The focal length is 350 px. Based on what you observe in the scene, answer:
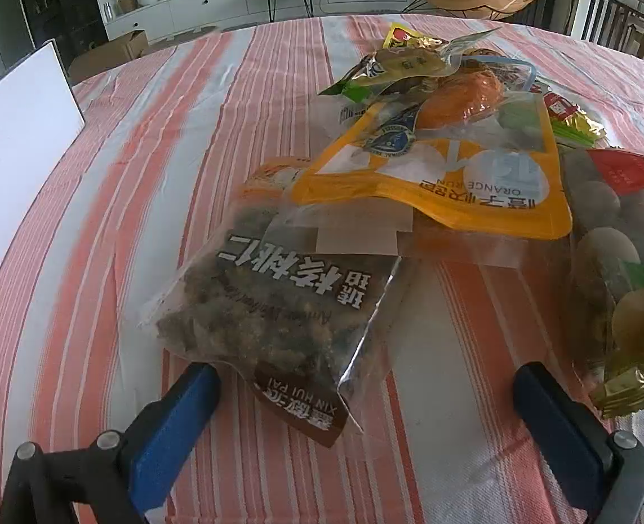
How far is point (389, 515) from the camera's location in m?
0.084

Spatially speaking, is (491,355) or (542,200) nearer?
(542,200)

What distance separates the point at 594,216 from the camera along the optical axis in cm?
8.5

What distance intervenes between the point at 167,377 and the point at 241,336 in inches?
1.82

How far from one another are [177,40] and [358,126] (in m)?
2.545

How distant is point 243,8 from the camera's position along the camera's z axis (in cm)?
188.7

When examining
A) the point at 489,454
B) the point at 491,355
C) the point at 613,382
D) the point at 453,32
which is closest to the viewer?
the point at 613,382

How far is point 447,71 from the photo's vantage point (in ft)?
0.466

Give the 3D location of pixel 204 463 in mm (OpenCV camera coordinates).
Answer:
(-43, 69, 99)

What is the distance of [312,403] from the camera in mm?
90

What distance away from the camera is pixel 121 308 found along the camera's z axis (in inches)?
5.52

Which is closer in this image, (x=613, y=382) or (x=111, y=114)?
(x=613, y=382)

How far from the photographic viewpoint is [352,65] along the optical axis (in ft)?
0.859

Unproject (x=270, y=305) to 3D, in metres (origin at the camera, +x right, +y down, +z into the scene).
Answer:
(-0.016, 0.013, 0.104)

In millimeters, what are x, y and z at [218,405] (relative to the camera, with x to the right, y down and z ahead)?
(-38, 51, 112)

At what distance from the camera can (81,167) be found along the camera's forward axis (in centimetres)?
22.3

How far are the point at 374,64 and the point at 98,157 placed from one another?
21.9 cm

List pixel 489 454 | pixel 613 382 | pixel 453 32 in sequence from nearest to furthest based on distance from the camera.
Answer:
pixel 613 382
pixel 489 454
pixel 453 32

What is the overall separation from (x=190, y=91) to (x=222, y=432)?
0.919ft

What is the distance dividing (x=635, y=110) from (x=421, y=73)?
26.0cm

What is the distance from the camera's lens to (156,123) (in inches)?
9.42

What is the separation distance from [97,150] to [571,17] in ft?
8.182

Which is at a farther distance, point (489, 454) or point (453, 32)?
point (453, 32)
